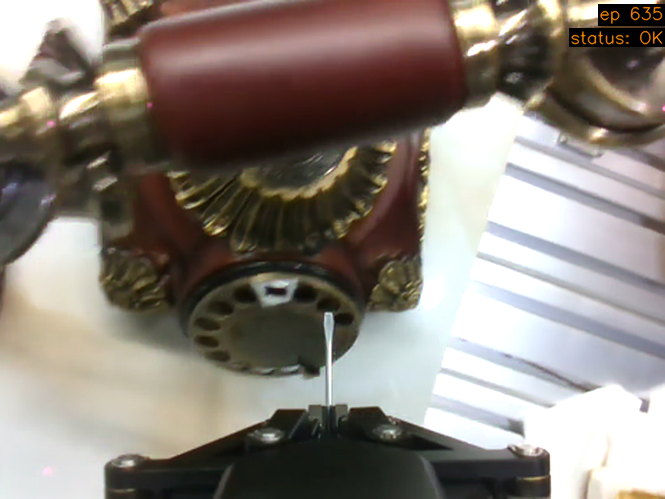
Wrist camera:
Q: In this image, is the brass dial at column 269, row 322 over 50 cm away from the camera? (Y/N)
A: N
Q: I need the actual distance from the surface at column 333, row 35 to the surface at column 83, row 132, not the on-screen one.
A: 5.4 cm
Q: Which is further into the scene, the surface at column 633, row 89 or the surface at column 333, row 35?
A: the surface at column 633, row 89
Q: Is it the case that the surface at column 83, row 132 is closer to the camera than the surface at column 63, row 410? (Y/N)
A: Y
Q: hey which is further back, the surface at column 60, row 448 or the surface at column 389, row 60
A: the surface at column 60, row 448
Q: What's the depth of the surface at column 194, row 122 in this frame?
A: 12.4 cm
